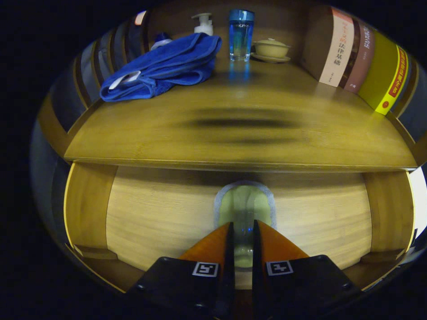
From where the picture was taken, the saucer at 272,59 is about 0.21 m away.
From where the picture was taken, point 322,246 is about 0.13 m away.
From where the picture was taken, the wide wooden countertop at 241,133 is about 0.11 m away.
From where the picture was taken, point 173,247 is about 0.17 m away.
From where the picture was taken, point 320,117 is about 0.11 m away.
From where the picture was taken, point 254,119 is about 0.11 m away.
